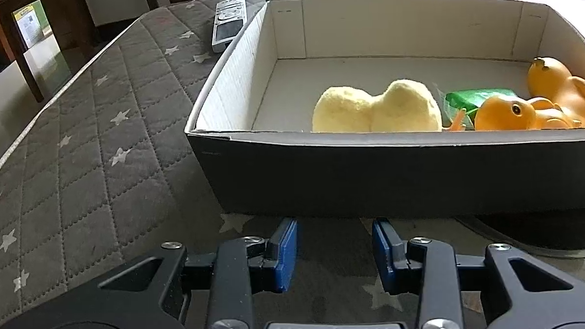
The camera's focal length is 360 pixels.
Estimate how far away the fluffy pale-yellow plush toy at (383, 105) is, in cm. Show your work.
True size ≈ 7.4 cm
Endpoints: (315, 107), (437, 104)
Size in pixels = √((437 − 315)² + (107 − 104)²) = 122 px
Depth = focal length × true size / size in pixels = 360 × 7.4 / 122 = 21.8 cm
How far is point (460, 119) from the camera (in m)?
0.218
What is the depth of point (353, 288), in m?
0.188
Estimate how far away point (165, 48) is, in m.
0.457
